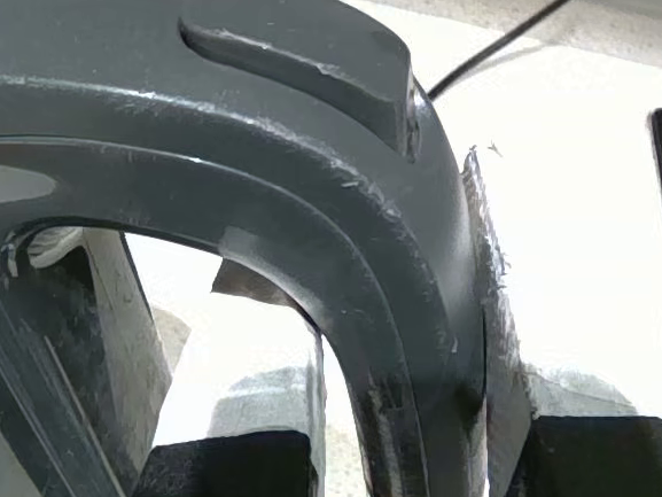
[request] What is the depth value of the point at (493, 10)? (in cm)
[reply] 58.2
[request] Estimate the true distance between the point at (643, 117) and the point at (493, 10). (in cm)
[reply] 14.1
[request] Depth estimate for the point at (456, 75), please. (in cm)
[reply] 55.0
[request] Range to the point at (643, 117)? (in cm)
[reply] 56.1
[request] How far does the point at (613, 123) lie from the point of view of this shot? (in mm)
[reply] 554
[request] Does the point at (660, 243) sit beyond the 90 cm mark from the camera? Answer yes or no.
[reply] No.
